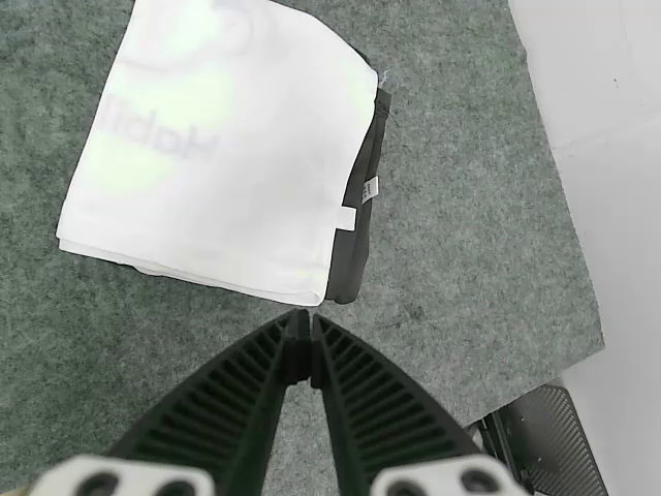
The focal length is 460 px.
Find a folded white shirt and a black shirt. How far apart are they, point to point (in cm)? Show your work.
Folded white shirt: pixel (217, 145), depth ≈ 26.1 cm
Black shirt: pixel (356, 238), depth ≈ 28.6 cm
Difference across the image ≈ 9.4 cm
Depth difference = 28.6 − 26.1 = 2.5 cm
Straight-line distance = √(difference across the image² + depth difference²) = √(9.4² + 2.5²) = 9.7 cm
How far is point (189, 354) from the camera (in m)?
0.302
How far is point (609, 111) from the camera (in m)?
0.397
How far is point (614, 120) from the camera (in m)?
0.396
